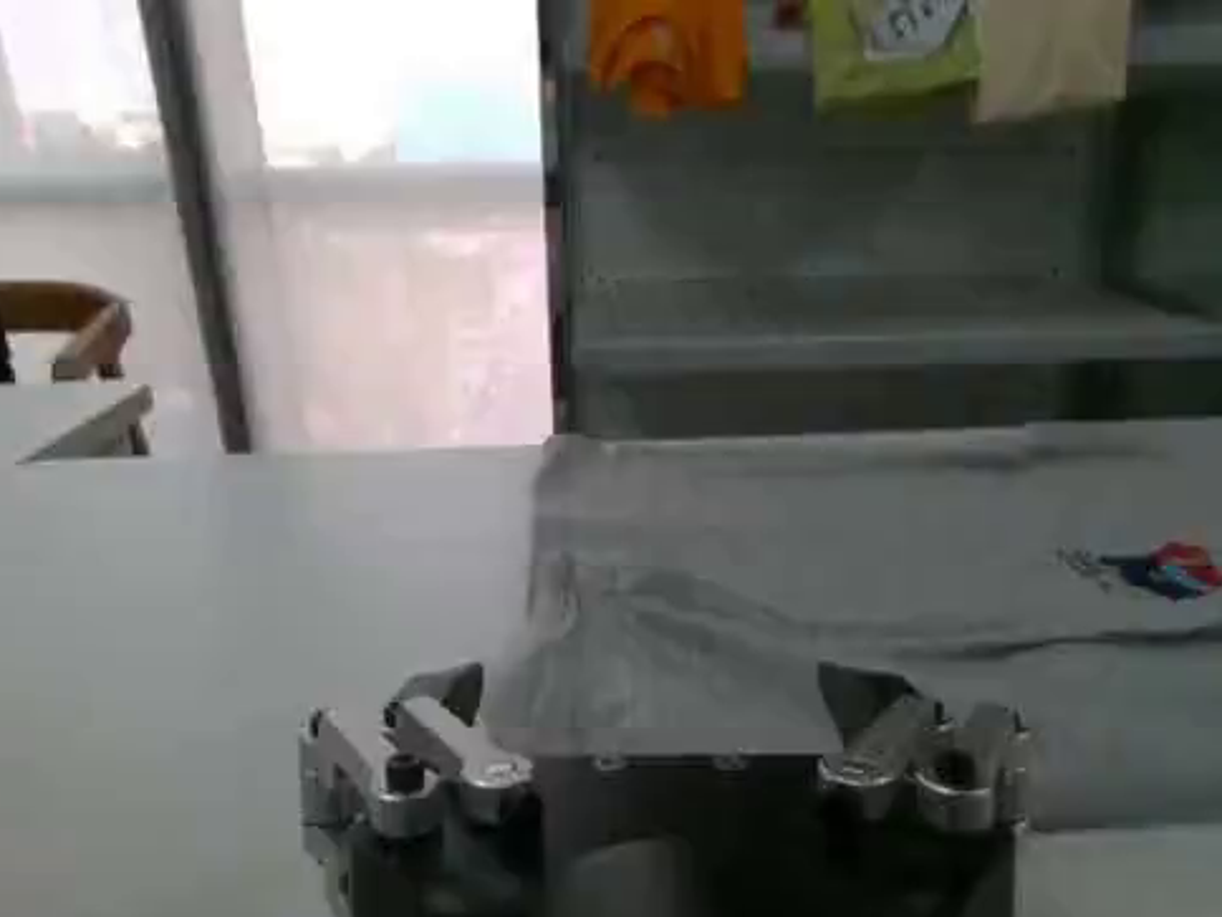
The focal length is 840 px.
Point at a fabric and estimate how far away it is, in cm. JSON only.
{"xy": [665, 44], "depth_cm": 93.4}
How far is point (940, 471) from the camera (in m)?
0.500
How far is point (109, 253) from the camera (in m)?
1.638
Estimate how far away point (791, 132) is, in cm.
134.3
